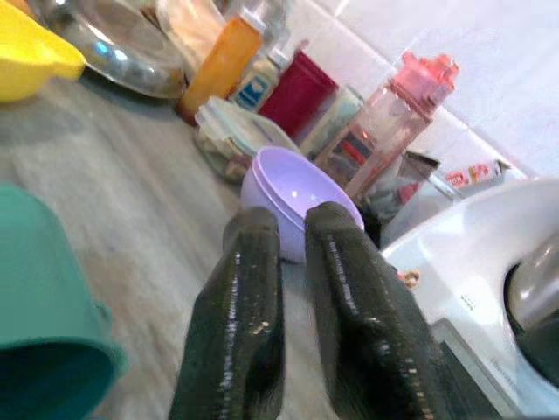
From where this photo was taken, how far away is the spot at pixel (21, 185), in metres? About 0.238 m from the camera.
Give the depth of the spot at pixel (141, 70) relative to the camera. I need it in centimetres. Depth: 41.0 cm.
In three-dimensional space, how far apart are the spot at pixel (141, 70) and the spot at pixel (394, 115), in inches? The distance is about 12.2 in.
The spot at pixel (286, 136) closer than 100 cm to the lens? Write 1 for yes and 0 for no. 1
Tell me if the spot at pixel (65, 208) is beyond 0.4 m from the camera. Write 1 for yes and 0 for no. 0
